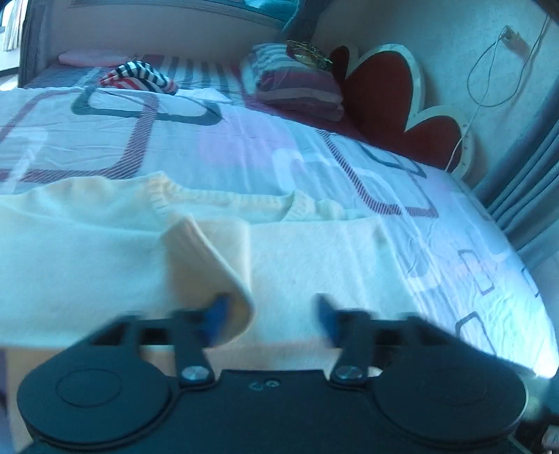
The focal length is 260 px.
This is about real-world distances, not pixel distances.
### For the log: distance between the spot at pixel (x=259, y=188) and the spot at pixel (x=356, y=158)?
roughly 28.3 cm

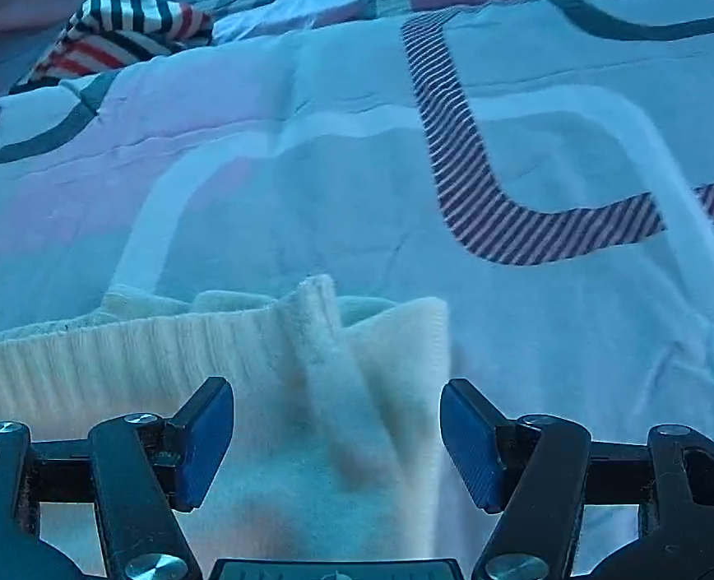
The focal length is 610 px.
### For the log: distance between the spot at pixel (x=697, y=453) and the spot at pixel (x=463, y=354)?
roughly 12.9 cm

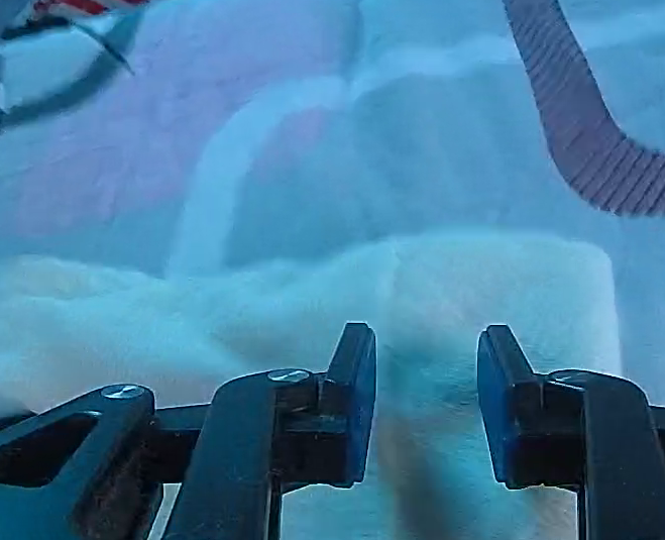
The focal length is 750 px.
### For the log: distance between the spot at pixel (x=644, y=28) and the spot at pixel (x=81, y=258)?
roughly 25.8 cm

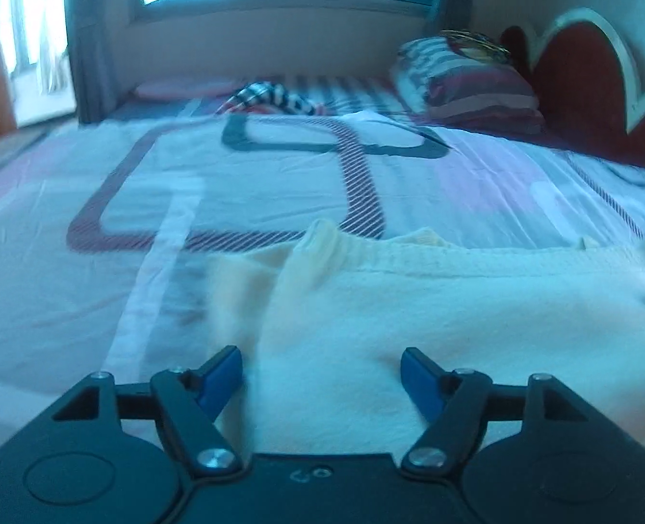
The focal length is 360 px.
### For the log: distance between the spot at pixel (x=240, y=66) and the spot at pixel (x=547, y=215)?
roughly 178.5 cm

